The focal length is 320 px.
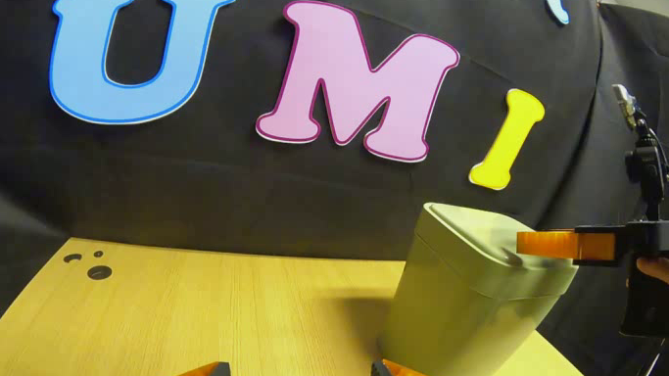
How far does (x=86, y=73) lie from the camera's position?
37.1 cm

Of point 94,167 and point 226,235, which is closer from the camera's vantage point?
point 94,167

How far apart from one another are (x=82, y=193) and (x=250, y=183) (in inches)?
13.98

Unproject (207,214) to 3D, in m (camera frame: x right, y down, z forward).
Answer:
(-0.256, 0.057, 0.593)

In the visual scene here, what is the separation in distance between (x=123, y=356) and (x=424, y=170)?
69.2 cm

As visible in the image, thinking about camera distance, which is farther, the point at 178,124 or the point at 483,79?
the point at 483,79

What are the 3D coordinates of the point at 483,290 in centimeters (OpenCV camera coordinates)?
(17.0, 12.1, 30.5)

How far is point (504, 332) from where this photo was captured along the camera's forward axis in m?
0.338

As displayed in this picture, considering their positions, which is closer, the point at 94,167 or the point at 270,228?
the point at 94,167

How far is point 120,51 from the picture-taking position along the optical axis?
386 mm

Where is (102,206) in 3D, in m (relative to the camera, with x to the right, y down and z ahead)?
(-0.473, 0.025, 0.518)

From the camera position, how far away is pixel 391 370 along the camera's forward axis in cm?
12.4

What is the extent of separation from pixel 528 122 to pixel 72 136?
1.010m

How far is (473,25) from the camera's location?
21.81 inches

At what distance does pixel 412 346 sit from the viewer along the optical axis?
403 mm

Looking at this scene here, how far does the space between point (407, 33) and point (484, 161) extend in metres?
0.378

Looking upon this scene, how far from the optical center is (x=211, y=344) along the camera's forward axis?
40.3 cm

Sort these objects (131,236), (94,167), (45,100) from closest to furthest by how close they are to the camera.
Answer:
(45,100), (94,167), (131,236)

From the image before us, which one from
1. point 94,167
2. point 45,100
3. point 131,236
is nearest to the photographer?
point 45,100

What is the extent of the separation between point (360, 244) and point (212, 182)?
1.235ft

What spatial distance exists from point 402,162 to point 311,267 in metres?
0.343

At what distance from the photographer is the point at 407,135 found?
62.1cm

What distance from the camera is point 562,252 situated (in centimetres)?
24.0
